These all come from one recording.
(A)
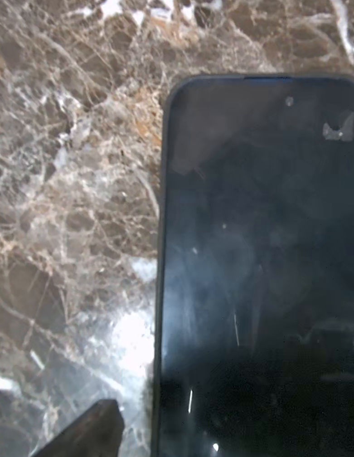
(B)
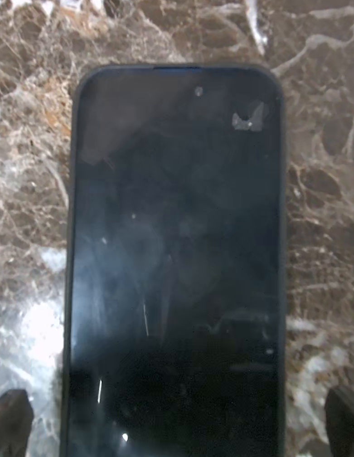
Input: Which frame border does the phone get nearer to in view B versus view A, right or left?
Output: Left
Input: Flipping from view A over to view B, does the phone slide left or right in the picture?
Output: Left
